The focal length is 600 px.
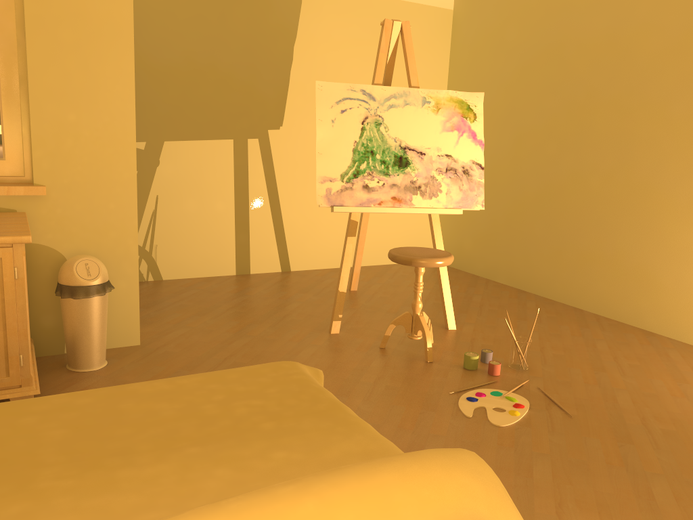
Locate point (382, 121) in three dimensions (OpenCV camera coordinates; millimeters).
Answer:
(213, -814, 3528)

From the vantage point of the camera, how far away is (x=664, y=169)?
373 centimetres

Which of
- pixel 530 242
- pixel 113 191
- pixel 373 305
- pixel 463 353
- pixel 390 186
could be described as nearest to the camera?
pixel 113 191

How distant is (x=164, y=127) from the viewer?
4.37m

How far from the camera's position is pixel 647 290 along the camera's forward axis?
388 centimetres

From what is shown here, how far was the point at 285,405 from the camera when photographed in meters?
1.59

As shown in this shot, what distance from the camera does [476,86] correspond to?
5165 millimetres

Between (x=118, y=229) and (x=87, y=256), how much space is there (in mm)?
283

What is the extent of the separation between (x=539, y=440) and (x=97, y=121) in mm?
2437

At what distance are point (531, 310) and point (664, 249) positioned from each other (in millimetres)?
935

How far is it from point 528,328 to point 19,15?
3259 millimetres

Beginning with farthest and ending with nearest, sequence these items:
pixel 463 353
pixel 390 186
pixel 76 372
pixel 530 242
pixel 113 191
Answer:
pixel 530 242 > pixel 390 186 > pixel 463 353 > pixel 113 191 > pixel 76 372

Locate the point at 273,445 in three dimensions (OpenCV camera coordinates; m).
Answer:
(-0.17, 0.43, 1.37)

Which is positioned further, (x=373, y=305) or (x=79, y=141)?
(x=373, y=305)

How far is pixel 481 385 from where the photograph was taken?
2856 millimetres

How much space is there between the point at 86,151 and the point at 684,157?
3.37m

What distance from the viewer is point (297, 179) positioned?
496cm

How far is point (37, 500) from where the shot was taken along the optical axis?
1.13 meters

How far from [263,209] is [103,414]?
3.47 metres

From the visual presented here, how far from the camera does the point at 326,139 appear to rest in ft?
11.3

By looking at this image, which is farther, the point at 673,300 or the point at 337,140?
the point at 673,300

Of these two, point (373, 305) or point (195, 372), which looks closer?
point (195, 372)

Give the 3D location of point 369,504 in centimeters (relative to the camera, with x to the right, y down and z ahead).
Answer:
(4, 45, 111)
